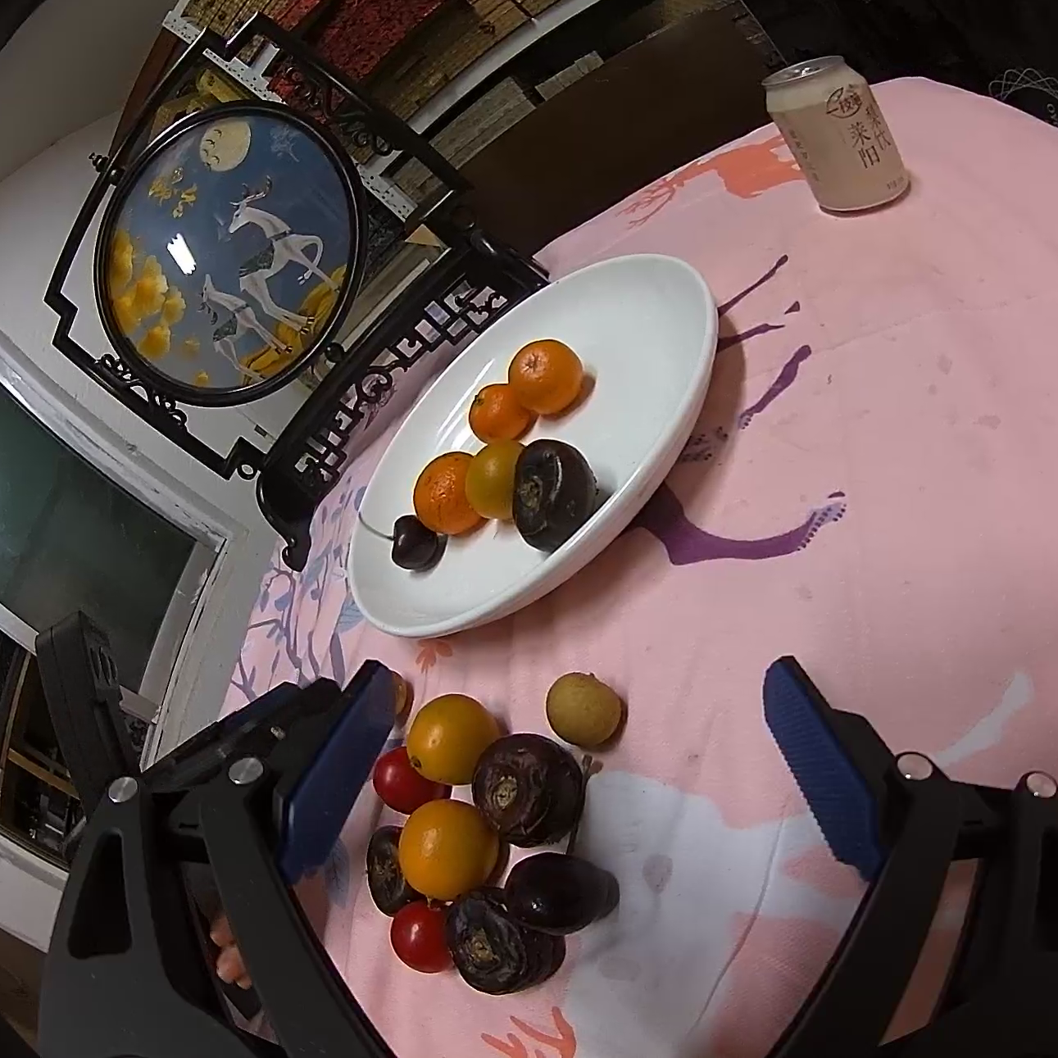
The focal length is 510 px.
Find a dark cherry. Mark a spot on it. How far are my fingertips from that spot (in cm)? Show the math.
Where the fingertips would meet: pixel (588, 666), depth ≈ 12.9 cm
Dark cherry: pixel (416, 542), depth ≈ 26.5 cm
Ahead = object depth - fingertip depth = 26.5 - 12.9 = 13.6 cm
Right of the fingertips ≈ -9.2 cm
Down from the fingertips ≈ -2.8 cm
Total distance = √(ahead² + right² + down²) = √(13.6² + (-9.2)² + (-2.8)²) = 16.7 cm
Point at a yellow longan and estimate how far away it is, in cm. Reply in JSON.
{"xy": [584, 708], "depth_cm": 15.2}
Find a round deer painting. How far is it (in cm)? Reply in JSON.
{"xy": [230, 247], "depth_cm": 32.3}
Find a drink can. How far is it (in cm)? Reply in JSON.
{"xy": [837, 137], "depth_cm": 17.9}
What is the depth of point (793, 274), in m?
0.22
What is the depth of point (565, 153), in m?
0.83
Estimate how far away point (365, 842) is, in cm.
20.0
